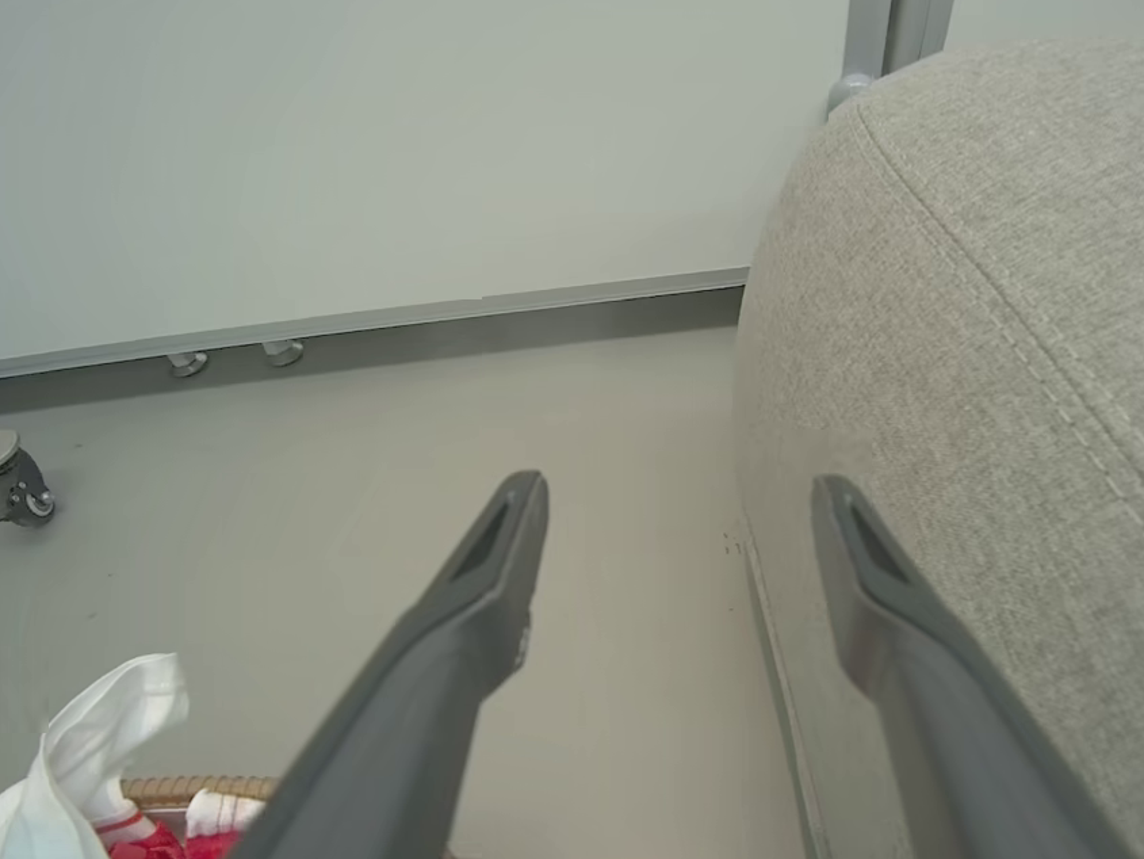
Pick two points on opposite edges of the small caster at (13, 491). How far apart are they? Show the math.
Physical span ≈ 5.8 cm
Edges: (13, 454), (13, 523)
Span in pixels = 523 - 454 = 69 px
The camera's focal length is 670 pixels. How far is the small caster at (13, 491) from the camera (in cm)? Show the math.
Depth = focal length · physical span / span in pixels = 670 · 5.8 / 69 = 56.3 cm
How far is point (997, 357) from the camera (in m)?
0.16
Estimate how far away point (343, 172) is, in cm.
52.2
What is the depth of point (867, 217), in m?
0.21
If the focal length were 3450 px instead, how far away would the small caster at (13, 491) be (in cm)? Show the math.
Depth = focal length · physical span / span in pixels = 3450 · 5.8 / 69 = 290.0 cm
